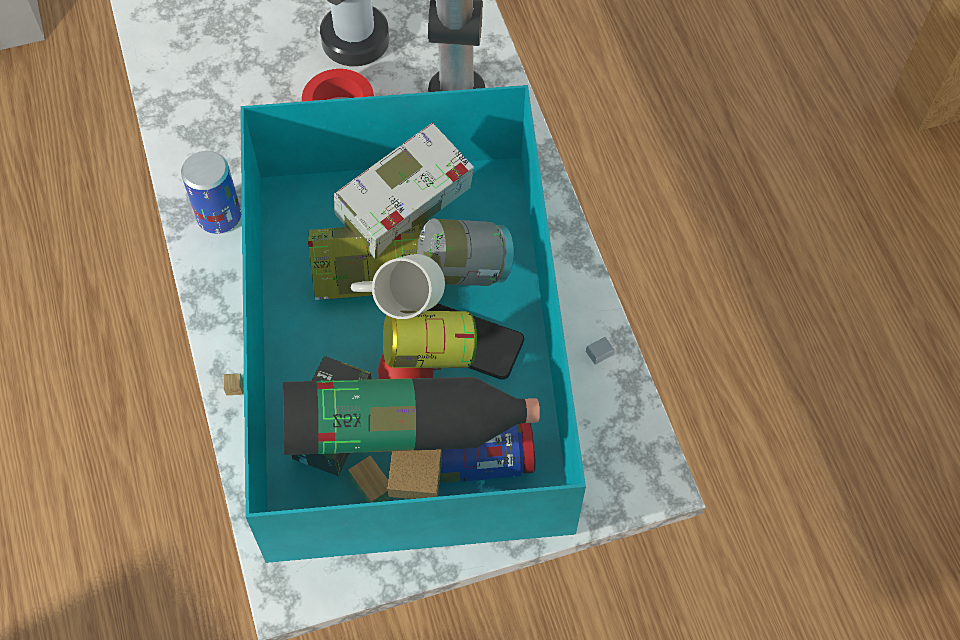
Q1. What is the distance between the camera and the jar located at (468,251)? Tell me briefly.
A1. Close to 1.73 m.

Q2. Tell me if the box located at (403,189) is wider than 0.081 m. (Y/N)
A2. Y.

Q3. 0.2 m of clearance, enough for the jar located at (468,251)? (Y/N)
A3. Y.

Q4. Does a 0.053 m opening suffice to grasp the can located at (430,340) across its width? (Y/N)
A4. N.

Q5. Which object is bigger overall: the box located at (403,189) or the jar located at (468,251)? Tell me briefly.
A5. The box is larger.

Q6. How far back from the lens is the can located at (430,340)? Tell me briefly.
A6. Estimated at 1.66 m.

